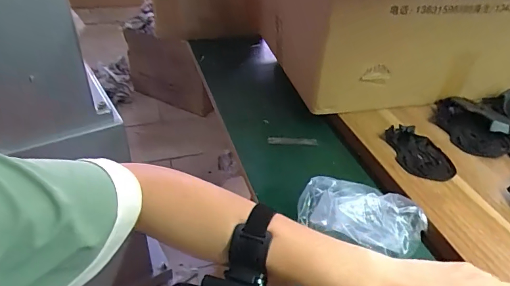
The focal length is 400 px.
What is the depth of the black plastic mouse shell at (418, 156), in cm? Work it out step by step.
Endpoints: (390, 125), (446, 180)
Physical span ~ 11.4 cm
Span in pixels = sqrt((446 - 390)**2 + (180 - 125)**2) = 78 px
Distance = focal length * physical span / span in pixels = 400 * 11.4 / 78 = 58.5 cm
